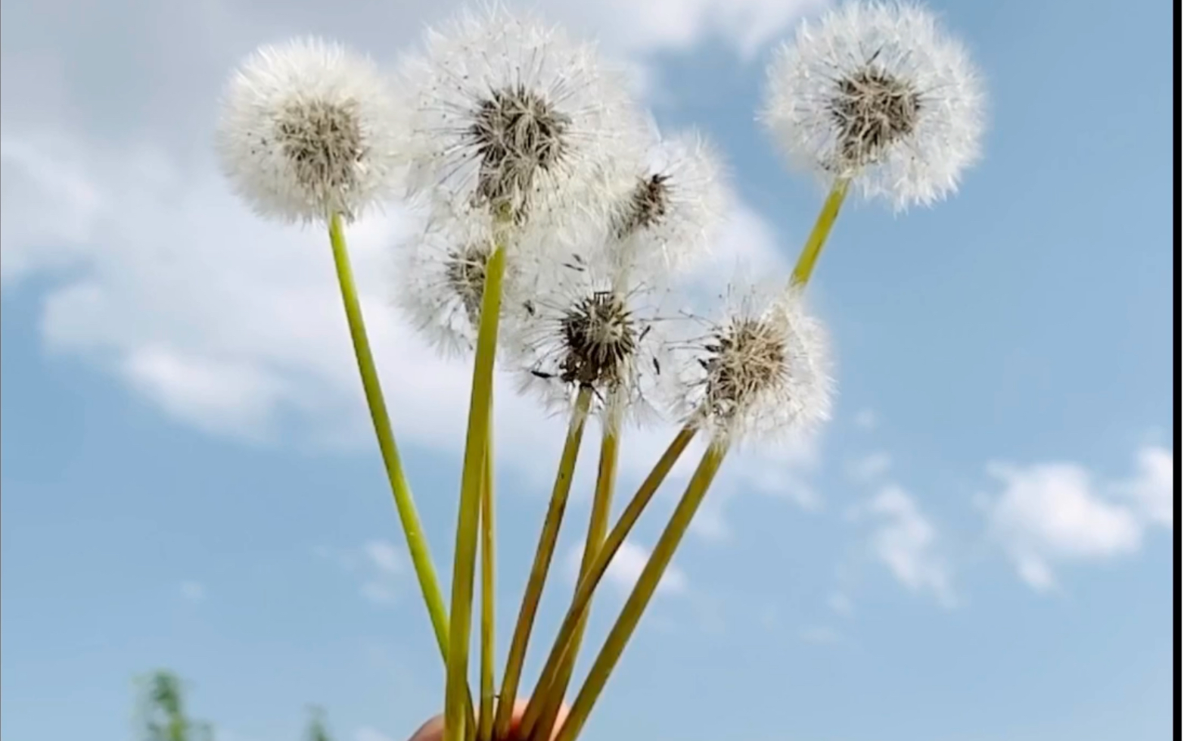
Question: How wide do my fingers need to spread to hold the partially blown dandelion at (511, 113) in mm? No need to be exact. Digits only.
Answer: 49

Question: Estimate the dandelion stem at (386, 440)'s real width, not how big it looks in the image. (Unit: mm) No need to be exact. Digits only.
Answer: 3

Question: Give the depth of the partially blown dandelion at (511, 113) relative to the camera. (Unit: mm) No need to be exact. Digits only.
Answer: 494

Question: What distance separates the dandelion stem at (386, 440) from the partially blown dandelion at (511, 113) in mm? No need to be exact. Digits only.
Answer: 80

